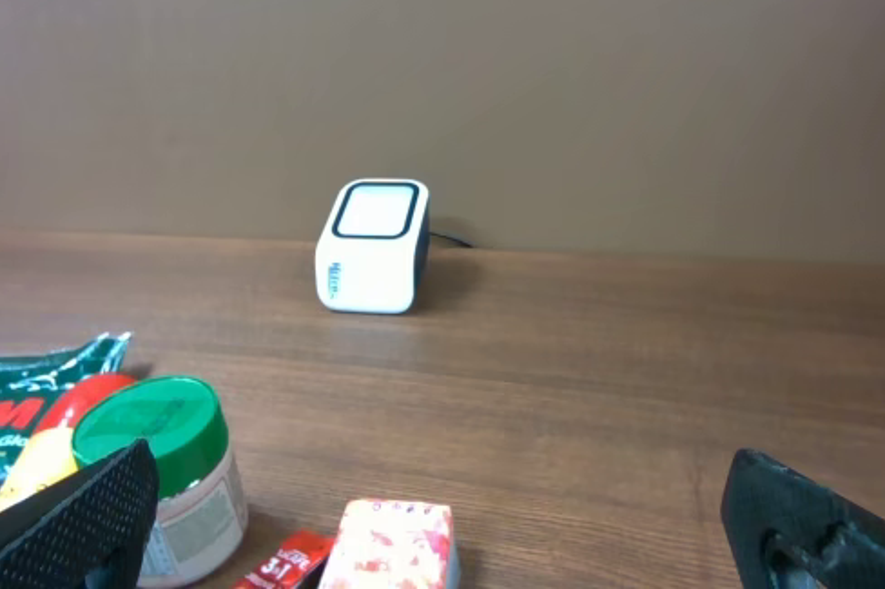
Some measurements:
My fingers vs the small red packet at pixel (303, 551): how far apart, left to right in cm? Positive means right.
-6.8
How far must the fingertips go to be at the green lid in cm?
23.2
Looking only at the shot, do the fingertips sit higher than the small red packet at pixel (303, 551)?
yes
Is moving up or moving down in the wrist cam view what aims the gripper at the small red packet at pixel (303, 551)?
down
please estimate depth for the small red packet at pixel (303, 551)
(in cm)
28.8
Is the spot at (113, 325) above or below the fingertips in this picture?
above
